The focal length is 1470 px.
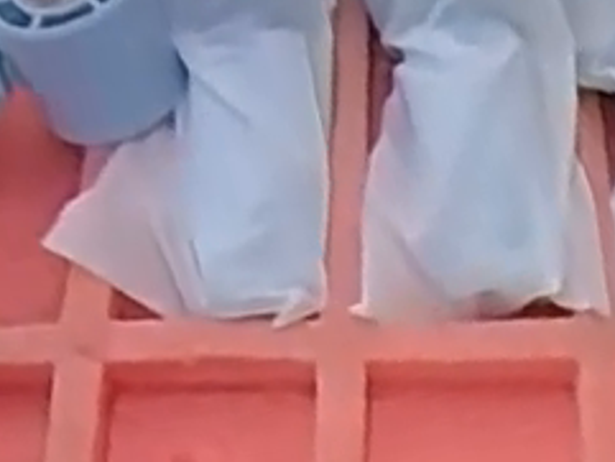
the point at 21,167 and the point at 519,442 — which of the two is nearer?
the point at 519,442

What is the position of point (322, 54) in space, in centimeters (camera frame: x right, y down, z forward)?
(0.5, -6.0, 51.1)

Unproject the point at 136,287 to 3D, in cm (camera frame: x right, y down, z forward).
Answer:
(-5.5, 1.8, 48.0)

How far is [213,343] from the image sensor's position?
46.8cm

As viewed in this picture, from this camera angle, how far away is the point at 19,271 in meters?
0.478

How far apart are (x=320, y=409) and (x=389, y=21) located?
5.47 inches

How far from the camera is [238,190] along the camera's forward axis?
48.0cm

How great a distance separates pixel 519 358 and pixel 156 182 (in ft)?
0.437

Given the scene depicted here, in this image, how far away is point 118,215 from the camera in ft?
1.599

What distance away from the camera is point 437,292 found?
469 mm

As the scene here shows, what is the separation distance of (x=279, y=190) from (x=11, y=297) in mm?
92

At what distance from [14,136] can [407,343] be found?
0.503 ft

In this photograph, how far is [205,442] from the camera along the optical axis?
0.461 metres

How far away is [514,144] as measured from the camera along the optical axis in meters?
0.471

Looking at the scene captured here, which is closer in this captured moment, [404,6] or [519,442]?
[519,442]

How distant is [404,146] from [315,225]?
0.144 feet

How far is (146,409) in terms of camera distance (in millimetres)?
468

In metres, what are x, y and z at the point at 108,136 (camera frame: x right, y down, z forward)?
(-0.070, -0.033, 0.524)

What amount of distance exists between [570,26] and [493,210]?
74 mm

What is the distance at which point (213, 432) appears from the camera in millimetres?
462
